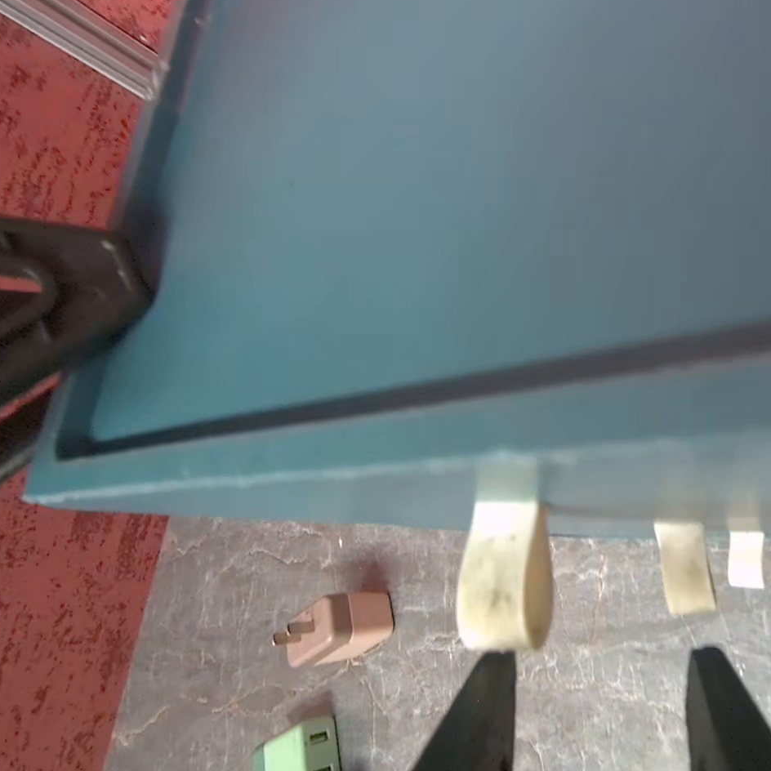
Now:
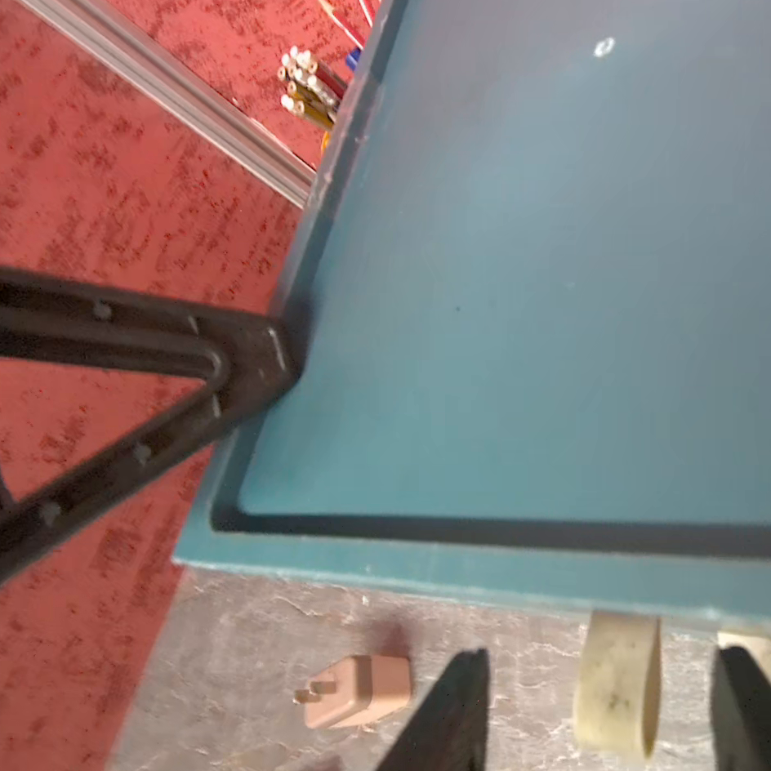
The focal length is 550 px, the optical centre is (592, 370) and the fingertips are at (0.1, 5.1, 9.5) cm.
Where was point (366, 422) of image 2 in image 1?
[217, 319]
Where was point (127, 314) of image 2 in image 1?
out of view
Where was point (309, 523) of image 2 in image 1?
[152, 437]
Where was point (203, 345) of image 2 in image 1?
[19, 264]
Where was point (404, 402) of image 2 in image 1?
[253, 290]
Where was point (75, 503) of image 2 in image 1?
out of view
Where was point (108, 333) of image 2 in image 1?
out of view
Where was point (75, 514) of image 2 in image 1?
out of view
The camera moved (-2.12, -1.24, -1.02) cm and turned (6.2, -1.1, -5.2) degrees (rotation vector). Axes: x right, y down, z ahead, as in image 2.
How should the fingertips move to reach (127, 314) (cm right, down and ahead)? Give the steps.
In image 1: out of view, so can't triangulate
Depth ~ 10.2 cm
Right of the camera = (x - centre x) * depth / focal length = (127 - 592) * 10.2 / 550 = -8.6 cm
Down from the camera = (y - centre y) * depth / focal length = (314 - 370) * 10.2 / 550 = -1.0 cm
From the fingertips = (right, down, depth) - fingertips = (-8.6, -1.0, 10.2) - (0.1, 5.1, 9.5) = (-8.7, -6.1, 0.7) cm
Is that point where the fingertips would close? no
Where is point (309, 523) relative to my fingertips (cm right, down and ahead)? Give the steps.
In image 1: (152, 437)
Lens distortion: small
Without the rotation = (152, 437) rotated by (-6.2, 1.1, 5.2) degrees = (156, 457)
Disparity in x = 156 - 309 = -153 px
Pixels from centre = 156 - 592 = -436 px
Depth = (focal length * move right - pixels from centre * move ahead) / disparity = (550 * (-2.12) - (-436) * (-1.02)) / (-153) = (-1166 - 444.72) / (-153) = -1610.72 / (-153) = 10.5 cm
Right of the camera ~ -5.4 cm
Down from the camera ~ 2.7 cm
From the fingertips = (right, down, depth) - fingertips = (-5.4, 2.7, 10.5) - (0.1, 5.1, 9.5) = (-5.5, -2.4, 1.0) cm
Is that point where the fingertips would close? no
